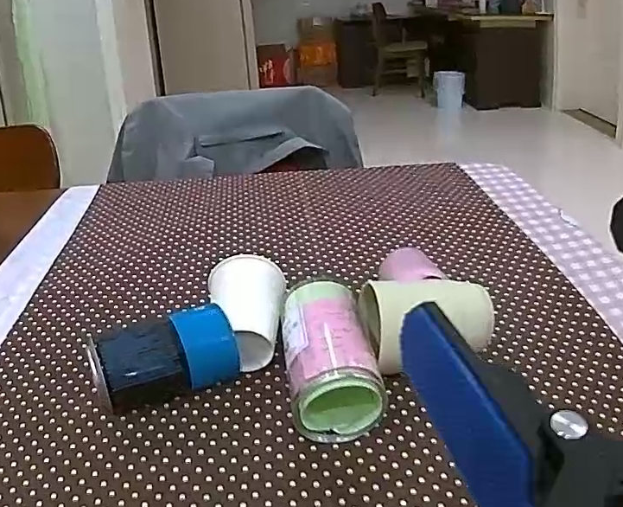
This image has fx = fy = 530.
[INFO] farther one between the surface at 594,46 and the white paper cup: the surface at 594,46
